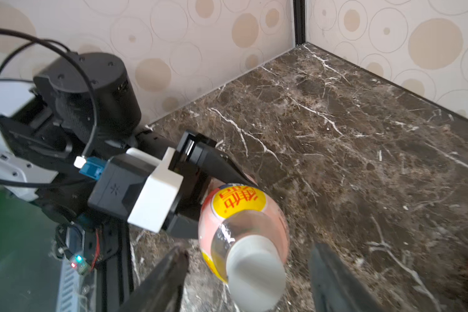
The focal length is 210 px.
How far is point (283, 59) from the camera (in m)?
0.742
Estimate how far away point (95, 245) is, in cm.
41.9
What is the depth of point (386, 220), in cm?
35.0
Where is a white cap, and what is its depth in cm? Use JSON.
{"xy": [253, 265], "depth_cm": 10.6}
